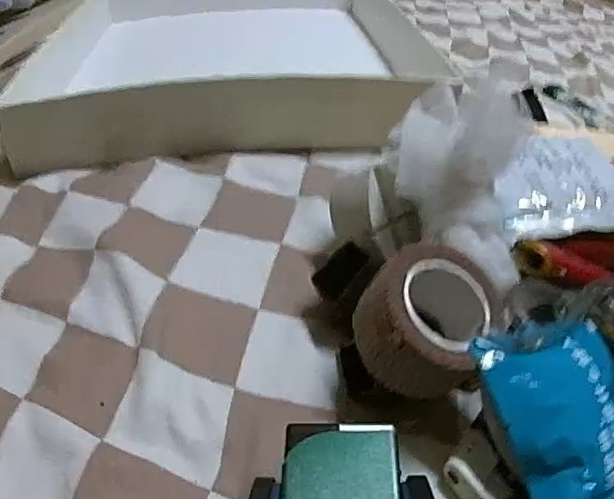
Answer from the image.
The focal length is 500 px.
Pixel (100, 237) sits 219 millimeters from the camera.
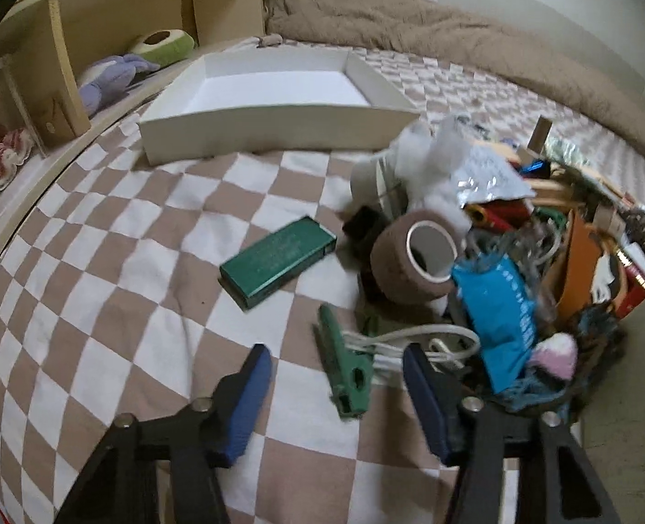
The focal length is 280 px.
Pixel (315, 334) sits 137 millimeters from the camera.
